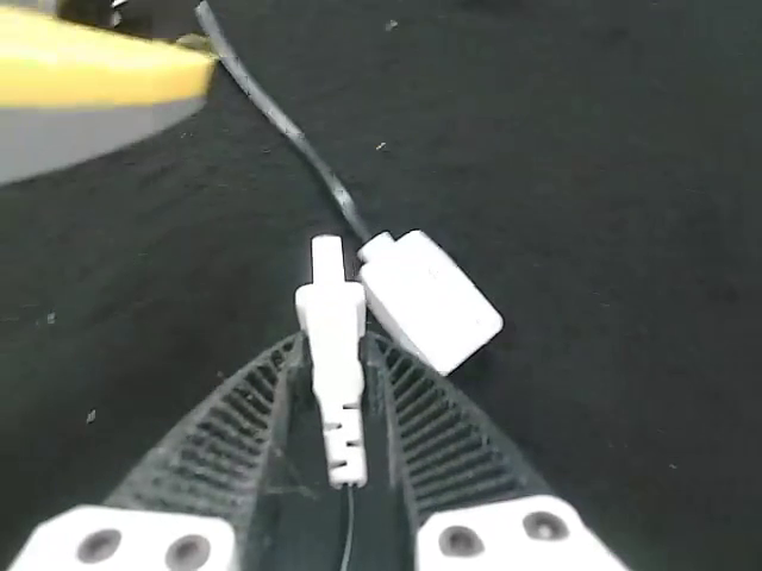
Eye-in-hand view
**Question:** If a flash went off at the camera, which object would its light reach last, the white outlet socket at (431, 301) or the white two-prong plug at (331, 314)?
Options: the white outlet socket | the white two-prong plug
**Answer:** the white outlet socket

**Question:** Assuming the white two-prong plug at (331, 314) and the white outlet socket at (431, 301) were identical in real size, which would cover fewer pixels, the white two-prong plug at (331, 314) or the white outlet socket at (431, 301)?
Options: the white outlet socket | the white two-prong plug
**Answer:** the white outlet socket

